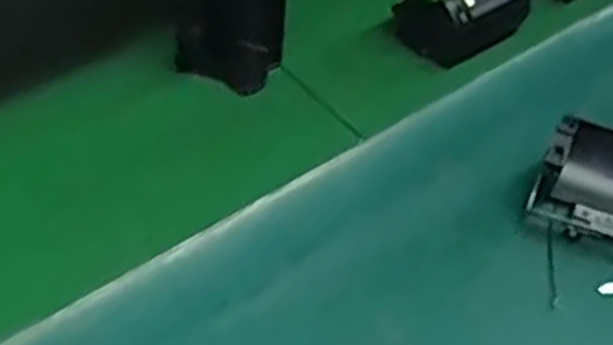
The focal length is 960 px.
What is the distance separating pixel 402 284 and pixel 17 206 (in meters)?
0.24

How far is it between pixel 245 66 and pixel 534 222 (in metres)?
0.18

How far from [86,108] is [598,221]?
275 mm

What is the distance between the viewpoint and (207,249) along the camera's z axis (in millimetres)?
409

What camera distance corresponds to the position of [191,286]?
398 mm

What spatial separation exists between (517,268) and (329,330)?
94mm

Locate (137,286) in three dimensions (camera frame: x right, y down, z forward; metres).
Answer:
(-0.069, 0.046, 0.390)

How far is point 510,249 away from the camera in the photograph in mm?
434

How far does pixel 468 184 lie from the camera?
0.45 meters

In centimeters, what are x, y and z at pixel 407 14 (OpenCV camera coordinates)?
(5.4, -8.3, 51.8)

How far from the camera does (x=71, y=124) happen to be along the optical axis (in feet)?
1.75

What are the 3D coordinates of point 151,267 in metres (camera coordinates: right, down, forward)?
(-0.064, 0.039, 0.395)

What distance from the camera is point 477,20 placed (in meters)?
0.51

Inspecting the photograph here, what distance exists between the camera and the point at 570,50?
1.746ft

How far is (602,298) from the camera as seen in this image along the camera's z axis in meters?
0.42

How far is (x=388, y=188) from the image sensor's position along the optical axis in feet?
1.42

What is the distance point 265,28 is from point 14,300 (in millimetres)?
212
